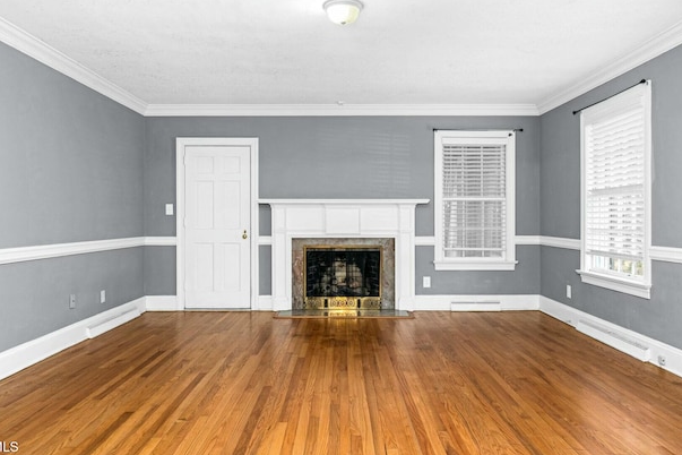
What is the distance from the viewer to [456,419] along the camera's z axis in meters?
2.52

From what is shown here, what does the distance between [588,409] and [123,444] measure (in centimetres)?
274

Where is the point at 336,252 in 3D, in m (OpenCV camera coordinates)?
(-0.06, 0.33, 5.59)

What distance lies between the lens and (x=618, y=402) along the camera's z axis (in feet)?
9.06

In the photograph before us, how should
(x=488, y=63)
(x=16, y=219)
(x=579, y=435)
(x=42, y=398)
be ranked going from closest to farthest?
(x=579, y=435)
(x=42, y=398)
(x=16, y=219)
(x=488, y=63)

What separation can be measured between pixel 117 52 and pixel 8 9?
2.86 feet

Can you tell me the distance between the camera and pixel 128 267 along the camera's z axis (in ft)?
17.0

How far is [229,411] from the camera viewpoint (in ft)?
8.63

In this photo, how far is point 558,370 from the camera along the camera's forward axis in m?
3.35

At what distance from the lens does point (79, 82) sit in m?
4.21

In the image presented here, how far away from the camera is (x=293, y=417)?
8.39 ft

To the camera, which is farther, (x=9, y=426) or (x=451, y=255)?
(x=451, y=255)

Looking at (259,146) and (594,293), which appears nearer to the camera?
(594,293)

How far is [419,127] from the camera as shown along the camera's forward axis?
5.61 m

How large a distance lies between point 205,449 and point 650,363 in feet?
11.5

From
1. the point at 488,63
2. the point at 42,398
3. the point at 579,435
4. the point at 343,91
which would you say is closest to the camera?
the point at 579,435

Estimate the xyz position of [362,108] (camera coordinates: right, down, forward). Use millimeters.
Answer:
(281, -1559, 5542)

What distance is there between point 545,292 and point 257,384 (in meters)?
4.05

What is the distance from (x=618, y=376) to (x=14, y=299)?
4719mm

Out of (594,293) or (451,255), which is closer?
(594,293)

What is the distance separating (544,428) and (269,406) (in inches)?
64.4

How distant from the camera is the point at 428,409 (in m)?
2.65

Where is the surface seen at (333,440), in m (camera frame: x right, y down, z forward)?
(-0.04, 1.14, 2.28)
